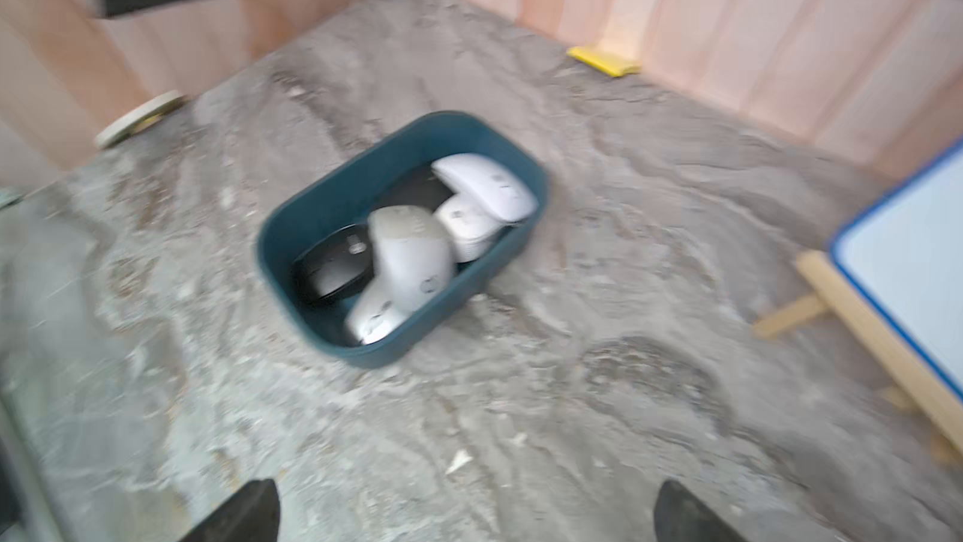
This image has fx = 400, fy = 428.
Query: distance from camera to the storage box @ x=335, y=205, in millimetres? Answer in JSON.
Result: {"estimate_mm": 396}
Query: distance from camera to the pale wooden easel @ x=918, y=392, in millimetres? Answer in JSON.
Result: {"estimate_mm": 244}
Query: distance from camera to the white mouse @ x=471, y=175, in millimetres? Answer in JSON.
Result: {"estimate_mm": 390}
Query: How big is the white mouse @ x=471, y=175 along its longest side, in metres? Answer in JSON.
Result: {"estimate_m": 0.104}
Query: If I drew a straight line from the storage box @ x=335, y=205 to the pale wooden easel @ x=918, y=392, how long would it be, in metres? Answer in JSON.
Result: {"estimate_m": 0.450}
